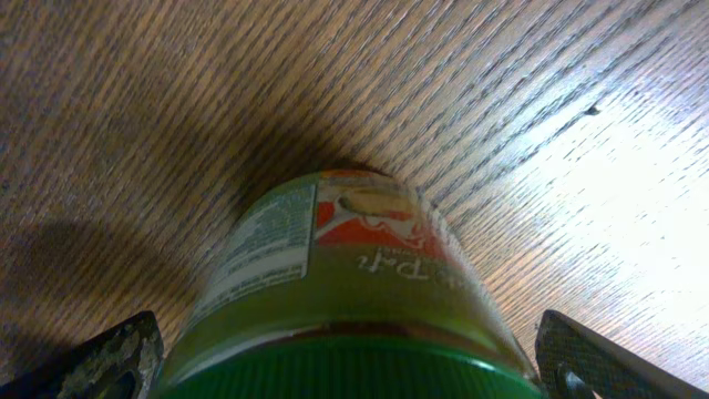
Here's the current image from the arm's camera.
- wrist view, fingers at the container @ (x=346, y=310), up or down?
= up
